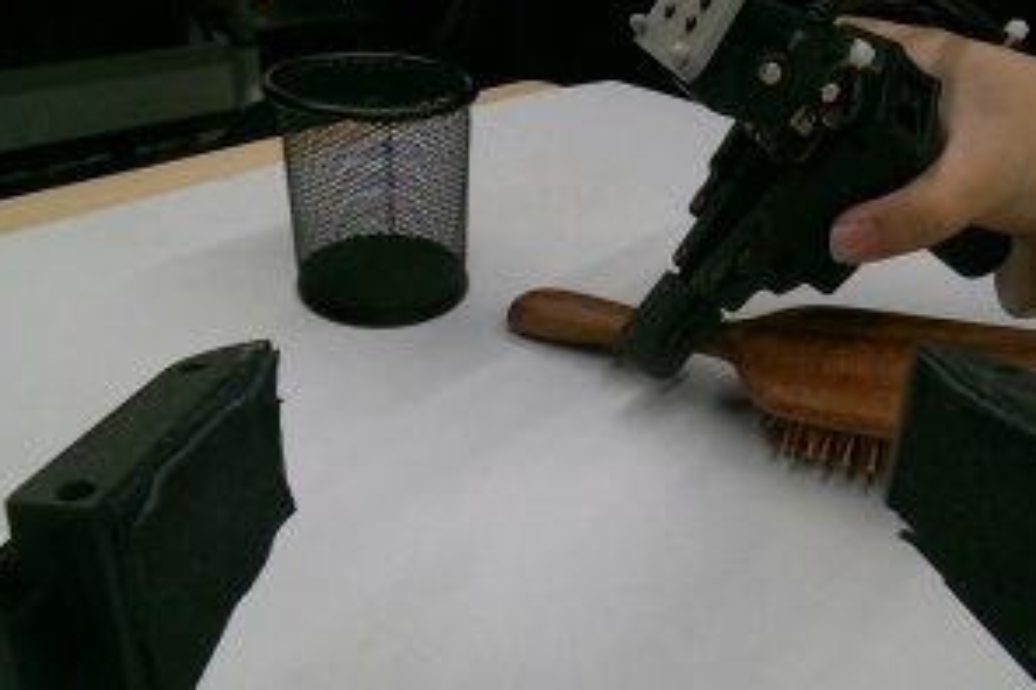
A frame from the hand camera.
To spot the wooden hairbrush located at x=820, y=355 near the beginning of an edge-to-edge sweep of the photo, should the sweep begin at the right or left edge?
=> Right
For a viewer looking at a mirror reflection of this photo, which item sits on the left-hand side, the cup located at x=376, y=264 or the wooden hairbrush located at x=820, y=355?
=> The wooden hairbrush
